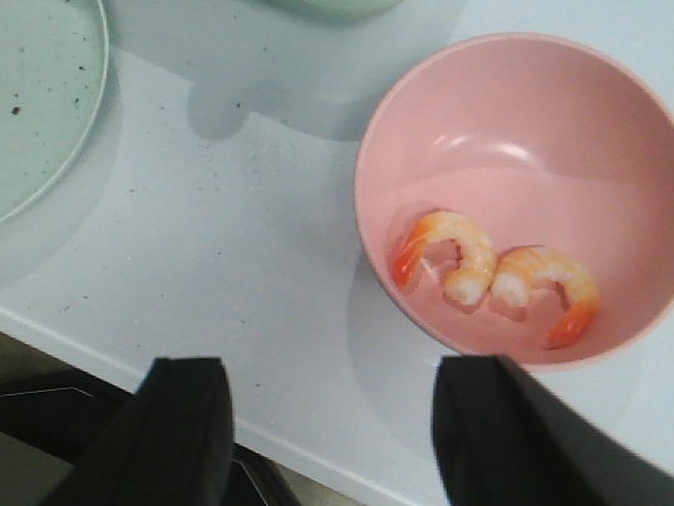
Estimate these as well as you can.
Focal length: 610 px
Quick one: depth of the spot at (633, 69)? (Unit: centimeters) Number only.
31.4
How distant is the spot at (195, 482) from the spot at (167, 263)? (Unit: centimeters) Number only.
21.3
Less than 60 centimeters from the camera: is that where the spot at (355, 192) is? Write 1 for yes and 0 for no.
1
